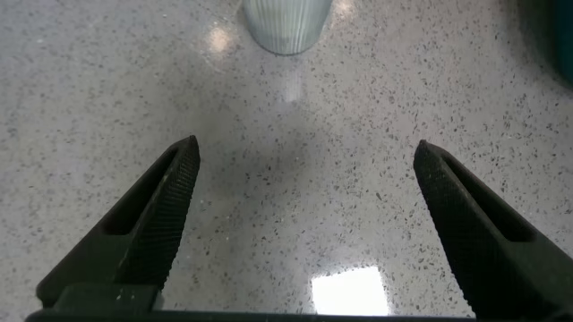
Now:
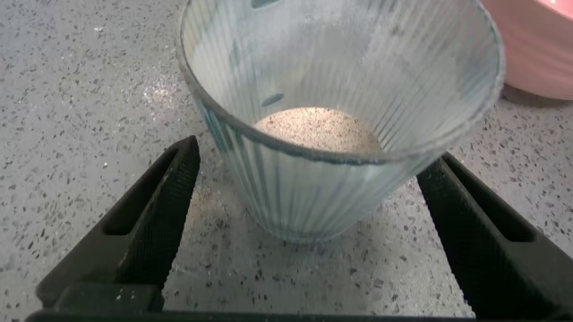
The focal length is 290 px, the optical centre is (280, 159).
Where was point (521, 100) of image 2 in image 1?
out of view
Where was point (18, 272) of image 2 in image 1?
[134, 74]
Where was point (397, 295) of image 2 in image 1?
[335, 81]
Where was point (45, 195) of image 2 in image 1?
[134, 34]
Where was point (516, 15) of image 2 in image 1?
out of view
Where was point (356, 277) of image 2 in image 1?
[314, 73]
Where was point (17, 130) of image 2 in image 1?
out of view
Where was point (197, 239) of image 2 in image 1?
[226, 55]
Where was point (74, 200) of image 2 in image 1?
[152, 37]
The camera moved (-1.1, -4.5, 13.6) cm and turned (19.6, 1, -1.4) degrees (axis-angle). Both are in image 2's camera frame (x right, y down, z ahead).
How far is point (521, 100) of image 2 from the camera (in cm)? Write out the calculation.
Match in image 1: out of view, so can't triangulate
Estimated depth ≈ 20.5 cm
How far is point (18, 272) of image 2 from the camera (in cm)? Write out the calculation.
Match in image 1: (134, 74)
Lens distortion: small
Corrected for the turn = (134, 74) rotated by (-19.6, -1, 1.4) degrees = (135, 172)
Shift in x = 135 − 18 = 117 px
Pixels from centre = 135 − 280 = -145 px
Depth = (focal length × move right − pixels from centre × move ahead) / shift = (290 × (-1.1) − (-145) × 13.6) / 117 = (-319 − (-1972)) / 117 = 1653 / 117 = 14.1 cm
